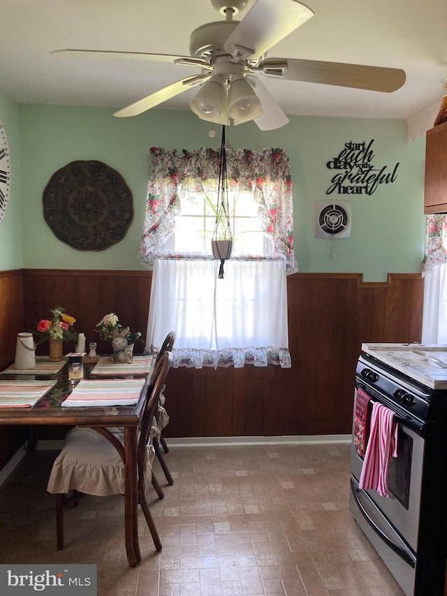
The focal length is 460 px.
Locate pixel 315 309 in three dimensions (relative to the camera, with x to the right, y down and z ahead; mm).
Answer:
(693, 84, 3486)

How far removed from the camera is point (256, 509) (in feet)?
8.74

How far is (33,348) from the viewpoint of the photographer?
2.87m

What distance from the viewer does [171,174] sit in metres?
3.25

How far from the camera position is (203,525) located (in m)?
2.52

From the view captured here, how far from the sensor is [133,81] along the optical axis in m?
2.72

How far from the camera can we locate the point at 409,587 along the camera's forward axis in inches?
76.4

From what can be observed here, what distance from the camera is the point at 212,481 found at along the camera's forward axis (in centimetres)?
298

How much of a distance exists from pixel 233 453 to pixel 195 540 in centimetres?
102

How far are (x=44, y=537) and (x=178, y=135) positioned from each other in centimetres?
264

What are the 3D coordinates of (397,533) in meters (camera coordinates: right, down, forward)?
(0.77, 1.05, 2.05)

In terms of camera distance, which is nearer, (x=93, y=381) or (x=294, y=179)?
(x=93, y=381)

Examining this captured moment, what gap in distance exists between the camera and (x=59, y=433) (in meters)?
3.38

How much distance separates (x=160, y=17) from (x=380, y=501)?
2400 millimetres

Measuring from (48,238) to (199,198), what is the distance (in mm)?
1107

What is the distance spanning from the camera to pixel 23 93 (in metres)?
2.98

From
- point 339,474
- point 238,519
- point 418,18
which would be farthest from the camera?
point 339,474

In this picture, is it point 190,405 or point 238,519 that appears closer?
point 238,519

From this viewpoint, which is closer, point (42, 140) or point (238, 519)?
point (238, 519)

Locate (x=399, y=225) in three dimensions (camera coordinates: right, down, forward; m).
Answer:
(1.34, -0.55, 3.53)

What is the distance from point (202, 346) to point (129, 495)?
4.54 feet

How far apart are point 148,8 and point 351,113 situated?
6.26 feet

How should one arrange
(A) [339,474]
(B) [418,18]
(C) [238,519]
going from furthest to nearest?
(A) [339,474] > (C) [238,519] > (B) [418,18]
